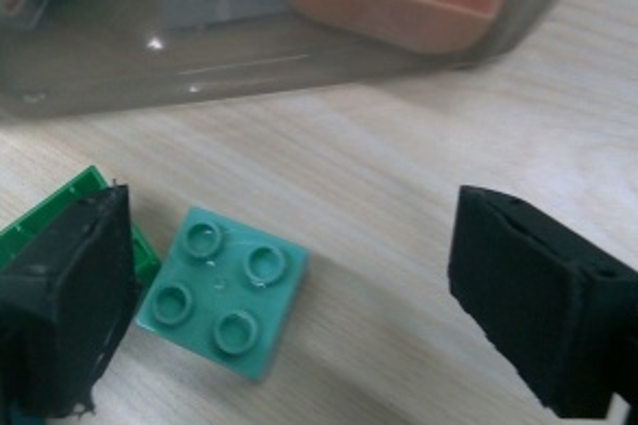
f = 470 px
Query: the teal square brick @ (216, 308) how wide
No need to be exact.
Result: 3 cm
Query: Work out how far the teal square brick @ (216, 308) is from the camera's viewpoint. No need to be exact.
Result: 11 cm
